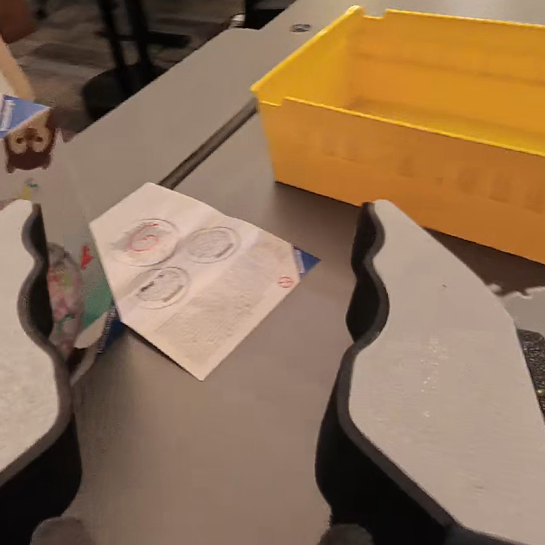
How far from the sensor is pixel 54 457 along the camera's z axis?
2.70 inches

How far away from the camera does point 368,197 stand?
1.631 ft

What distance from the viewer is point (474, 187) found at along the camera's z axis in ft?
1.406

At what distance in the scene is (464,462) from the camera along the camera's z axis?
73mm

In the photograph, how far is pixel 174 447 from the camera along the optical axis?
13.90 inches

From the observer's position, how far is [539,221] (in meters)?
0.423

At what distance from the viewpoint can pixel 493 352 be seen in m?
0.090

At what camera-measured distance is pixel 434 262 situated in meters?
0.109

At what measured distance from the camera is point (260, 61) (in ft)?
2.470
